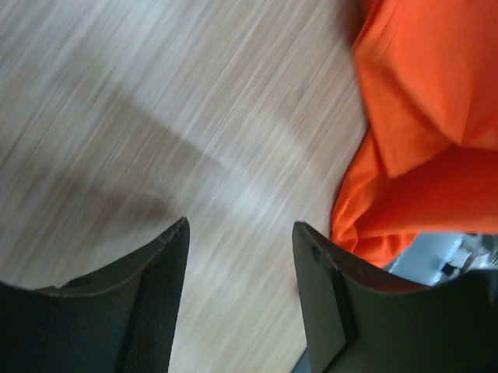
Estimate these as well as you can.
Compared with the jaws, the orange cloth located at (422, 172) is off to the right.
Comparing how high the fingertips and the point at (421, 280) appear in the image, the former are higher.
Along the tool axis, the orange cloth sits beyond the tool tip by 8.0 cm.
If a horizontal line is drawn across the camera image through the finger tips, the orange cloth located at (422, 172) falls above it.
